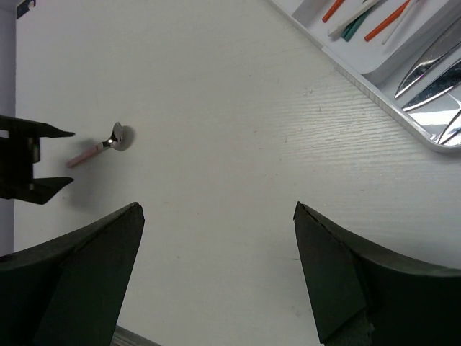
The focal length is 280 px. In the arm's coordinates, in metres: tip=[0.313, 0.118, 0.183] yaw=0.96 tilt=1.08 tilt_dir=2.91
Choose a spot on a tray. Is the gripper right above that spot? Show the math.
Tray: at (431, 18)
Where the gripper would land: (318, 203)
Gap right in the image ~ 0.099 m
Gap up in the image ~ 0.144 m
Image right, in the arm's axes = (cos(yaw), sin(yaw)) = (cos(0.96), sin(0.96)) = (0.574, 0.819)
Image up, in the arm's axes = (-sin(yaw), cos(yaw)) = (-0.819, 0.574)
Move = gap right * image right + gap up * image up = 0.099 * (0.574, 0.819) + 0.144 * (-0.819, 0.574) = (-0.061, 0.164) m
Goal = tip + move = (0.313, 0.118) + (-0.061, 0.164) = (0.252, 0.282) m
Distance to move = sqrt((-0.061)**2 + 0.164**2) = 0.175 m
Lined up (within 0.02 m)? 0.175 >= 0.02, so no
